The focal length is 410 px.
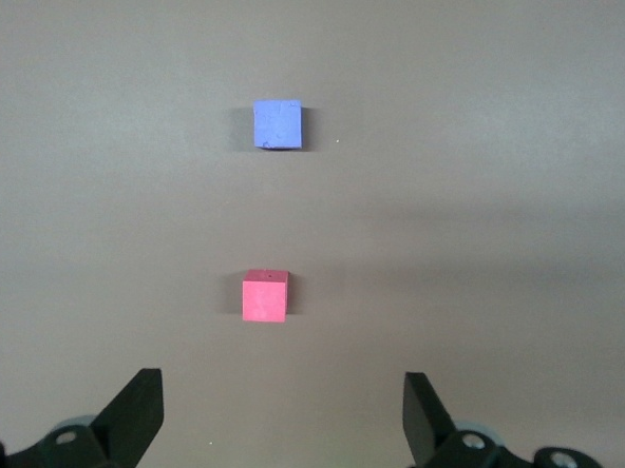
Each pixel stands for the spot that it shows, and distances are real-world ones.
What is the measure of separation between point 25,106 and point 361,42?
484 mm

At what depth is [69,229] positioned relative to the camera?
60.8 centimetres

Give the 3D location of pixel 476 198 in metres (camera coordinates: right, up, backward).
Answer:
(0.243, 0.052, -0.608)

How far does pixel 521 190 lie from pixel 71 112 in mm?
663

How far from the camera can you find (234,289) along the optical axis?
62.6 centimetres

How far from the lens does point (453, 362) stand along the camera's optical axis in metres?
0.651

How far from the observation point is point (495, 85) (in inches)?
22.88

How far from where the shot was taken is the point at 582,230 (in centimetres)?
61.8

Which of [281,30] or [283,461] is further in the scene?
[283,461]

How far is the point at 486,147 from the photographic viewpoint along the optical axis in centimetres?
59.5

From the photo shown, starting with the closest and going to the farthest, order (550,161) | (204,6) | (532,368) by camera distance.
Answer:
(204,6) → (550,161) → (532,368)

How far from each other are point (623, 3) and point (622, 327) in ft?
1.557

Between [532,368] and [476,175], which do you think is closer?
[476,175]

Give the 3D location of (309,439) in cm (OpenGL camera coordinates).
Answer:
(-0.4, -34.1, -67.1)

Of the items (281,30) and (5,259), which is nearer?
(281,30)

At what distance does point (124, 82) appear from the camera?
22.59 inches

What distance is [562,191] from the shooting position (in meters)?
0.607

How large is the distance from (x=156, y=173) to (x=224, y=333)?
26.4cm

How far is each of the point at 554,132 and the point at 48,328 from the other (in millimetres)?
824

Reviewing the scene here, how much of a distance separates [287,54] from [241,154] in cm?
15.3

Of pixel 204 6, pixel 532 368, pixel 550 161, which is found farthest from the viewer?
pixel 532 368

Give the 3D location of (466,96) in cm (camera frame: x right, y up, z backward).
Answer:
(21.8, 19.6, -58.3)

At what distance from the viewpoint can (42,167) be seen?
592mm
